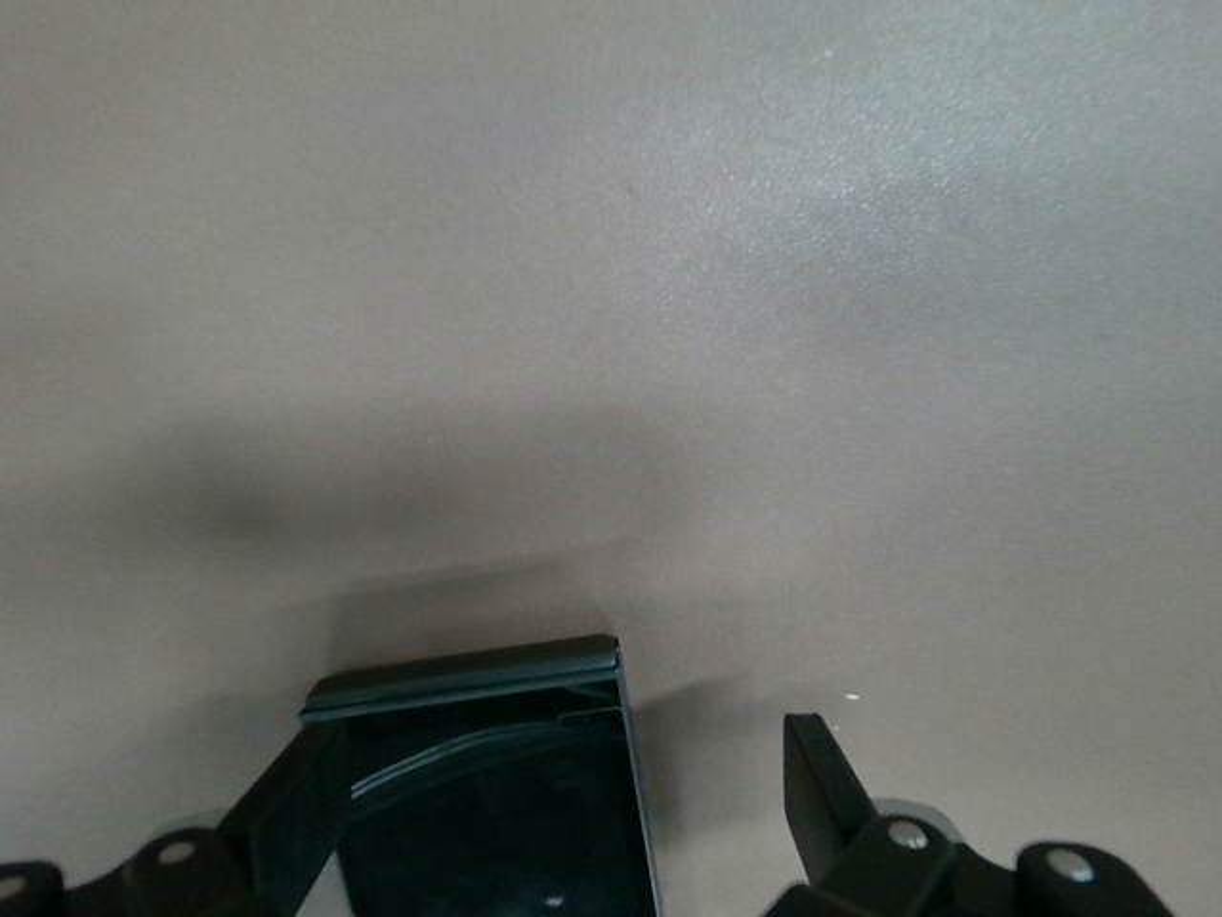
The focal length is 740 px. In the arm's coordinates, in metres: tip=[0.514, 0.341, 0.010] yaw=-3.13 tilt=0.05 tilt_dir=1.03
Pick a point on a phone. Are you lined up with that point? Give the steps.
Phone: at (487, 791)
Going straight down, the gripper lands at: (567, 723)
Offset right in the picture ≈ -0.019 m
Offset up in the picture ≈ -0.018 m
Picture right, in the arm's axes = (cos(yaw), sin(yaw)) = (cos(-3.13), sin(-3.13)) = (-1.000, -0.012)
Picture up, in the arm's axes = (-sin(yaw), cos(yaw)) = (0.012, -1.000)
Move = offset right · picture right + offset up · picture up = -0.019 · (-1.000, -0.012) + (-0.018) · (0.012, -1.000) = (0.019, 0.018) m
Target = tip + move = (0.514, 0.341) + (0.019, 0.018) = (0.533, 0.359) m
Length of the move = √(0.019² + 0.018²) = 0.026 m
Lined up (within 0.02 m)? 0.026 ≥ 0.02, so no
